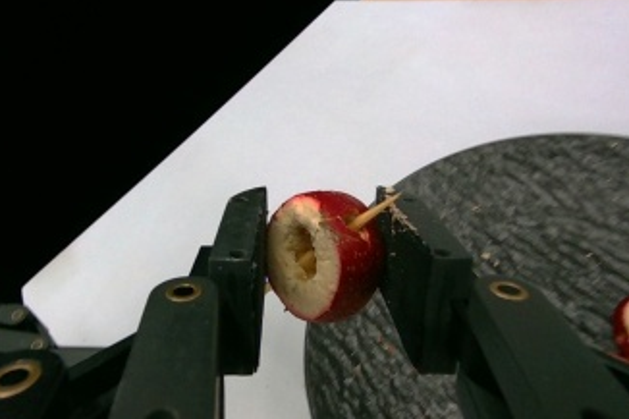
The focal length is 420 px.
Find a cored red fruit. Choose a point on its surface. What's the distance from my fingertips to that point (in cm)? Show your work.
Where the fingertips would meet: at (325, 219), depth: about 11.2 cm
Cored red fruit: at (327, 255), depth: about 8.9 cm
Ahead = object depth - fingertip depth = 8.9 - 11.2 = -2.3 cm
Right of the fingertips: about -0.1 cm
Down from the fingertips: about 0.6 cm
Total distance = sqrt(ahead^2 + right^2 + down^2) = sqrt((-2.3)^2 + (-0.1)^2 + 0.6^2) = 2.4 cm
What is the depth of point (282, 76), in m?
0.480
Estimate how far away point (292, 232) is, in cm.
9.6
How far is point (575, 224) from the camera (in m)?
0.197
